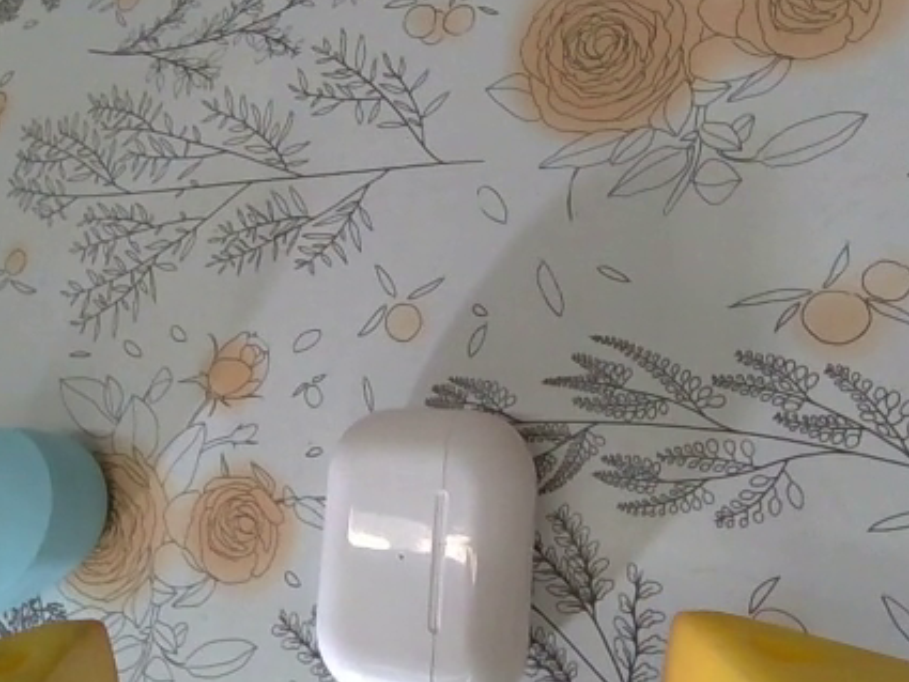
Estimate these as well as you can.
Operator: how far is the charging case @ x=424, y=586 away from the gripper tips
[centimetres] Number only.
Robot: 6.8
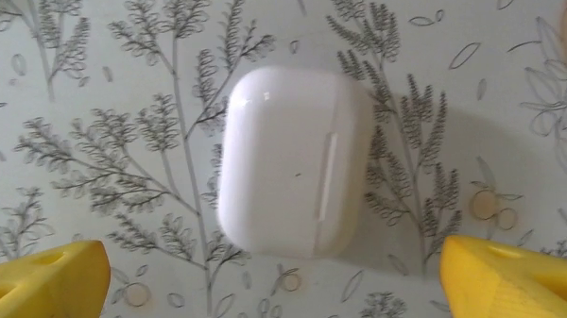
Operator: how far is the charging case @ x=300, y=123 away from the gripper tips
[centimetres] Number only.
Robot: 3.6
